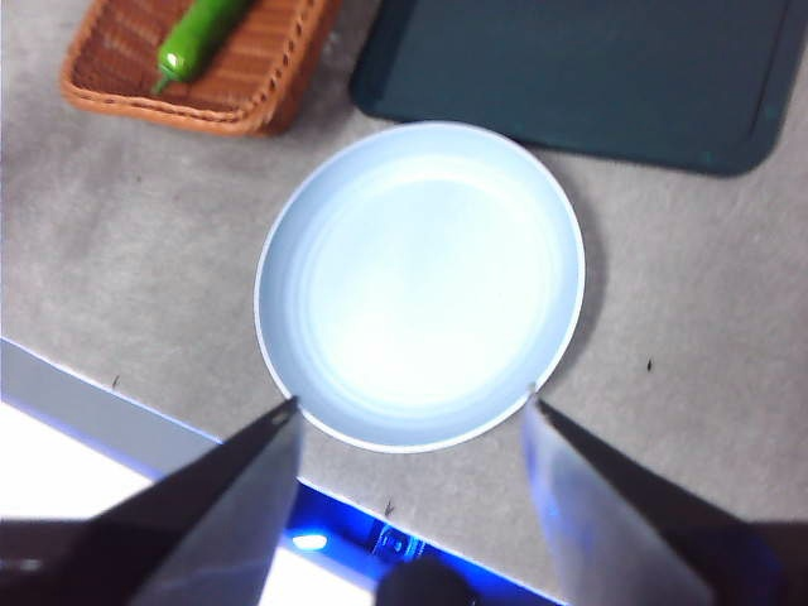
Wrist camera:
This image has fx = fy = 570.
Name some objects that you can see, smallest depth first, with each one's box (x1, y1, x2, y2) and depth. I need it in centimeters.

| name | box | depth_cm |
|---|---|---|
| dark green tray | [351, 0, 808, 174] | 33.0 |
| white plate | [255, 122, 585, 452] | 35.3 |
| green chili pepper | [153, 0, 251, 95] | 41.9 |
| brown wicker basket | [61, 0, 341, 135] | 42.7 |

